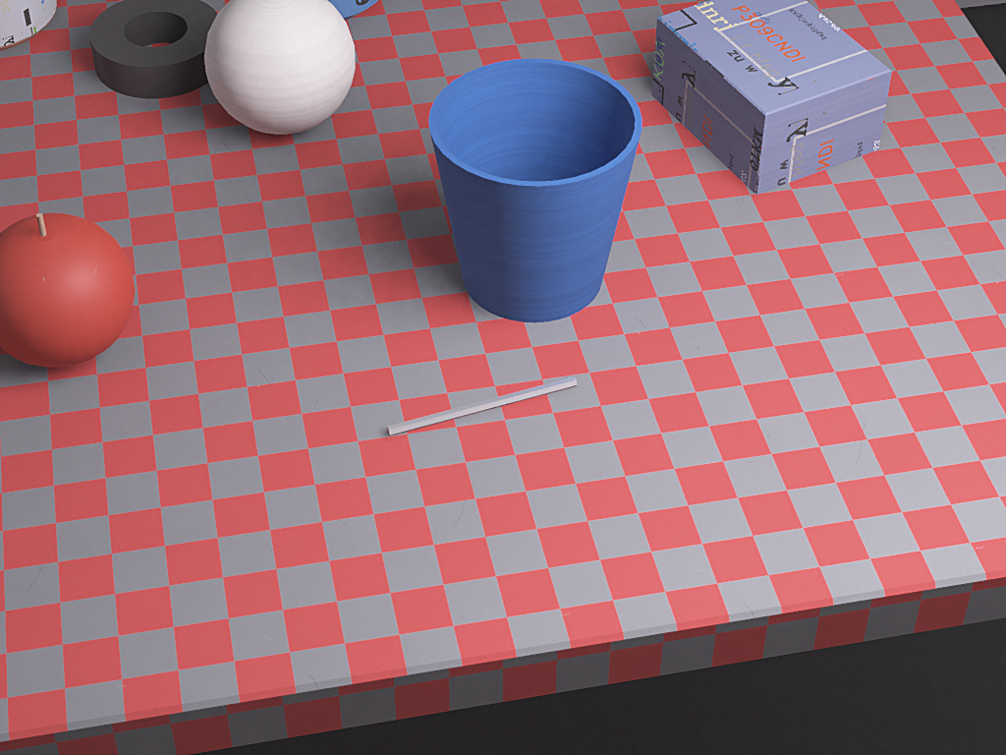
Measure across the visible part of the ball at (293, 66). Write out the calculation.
Physical size ≈ 6.9 cm
Opposite edges: (205, 66), (354, 66)
Size in the image = 354 − 205 = 149 px
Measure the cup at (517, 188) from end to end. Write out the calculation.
Physical size ≈ 11.2 cm
Opposite edges: (486, 309), (551, 59)
Size in the image = √((551 − 486)² + (309 − 59)²) = 258 px
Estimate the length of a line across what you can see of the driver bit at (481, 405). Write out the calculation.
Physical size ≈ 8.3 cm
Opposite edges: (387, 431), (576, 381)
Size in the image = √((576 − 387)² + (431 − 381)²) = 196 px
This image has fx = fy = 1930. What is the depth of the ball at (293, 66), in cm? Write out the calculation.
Depth = focal length × physical size ÷ size in the image = 1930 × 6.9 ÷ 149 = 89.4 cm
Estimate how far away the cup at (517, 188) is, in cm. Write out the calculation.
Depth = focal length × physical size ÷ size in the image = 1930 × 11.2 ÷ 258 = 83.8 cm
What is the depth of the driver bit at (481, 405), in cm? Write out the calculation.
Depth = focal length × physical size ÷ size in the image = 1930 × 8.3 ÷ 196 = 81.7 cm
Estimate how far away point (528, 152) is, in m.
0.86
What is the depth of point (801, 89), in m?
0.89
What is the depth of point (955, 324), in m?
0.84
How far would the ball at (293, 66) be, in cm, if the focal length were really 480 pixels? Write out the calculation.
Depth = focal length × physical size ÷ size in the image = 480 × 6.9 ÷ 149 = 22.2 cm
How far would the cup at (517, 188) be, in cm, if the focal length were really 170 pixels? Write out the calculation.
Depth = focal length × physical size ÷ size in the image = 170 × 11.2 ÷ 258 = 7.4 cm
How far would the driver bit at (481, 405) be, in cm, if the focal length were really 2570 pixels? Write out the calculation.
Depth = focal length × physical size ÷ size in the image = 2570 × 8.3 ÷ 196 = 108.8 cm
